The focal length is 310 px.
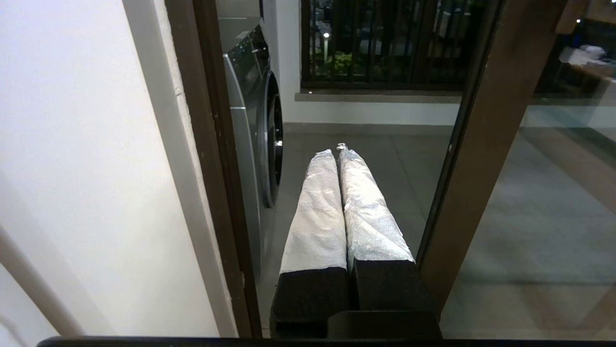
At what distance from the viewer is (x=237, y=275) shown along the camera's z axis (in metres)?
0.609

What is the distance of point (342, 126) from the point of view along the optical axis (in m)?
1.970

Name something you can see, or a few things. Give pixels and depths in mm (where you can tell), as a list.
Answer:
- stile [486, 144]
- barred window [385, 43]
- fixed dark jamb [211, 144]: 448 mm

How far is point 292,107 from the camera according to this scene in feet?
6.261

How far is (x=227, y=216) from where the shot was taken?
0.525 m

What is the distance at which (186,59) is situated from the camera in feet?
1.249

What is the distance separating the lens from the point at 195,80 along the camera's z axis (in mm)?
396

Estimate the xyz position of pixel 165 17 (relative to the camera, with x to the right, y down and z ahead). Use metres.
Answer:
(-0.166, -0.186, 0.352)

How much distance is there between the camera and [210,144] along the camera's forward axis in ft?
1.471

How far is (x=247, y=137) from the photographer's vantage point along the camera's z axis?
0.775m
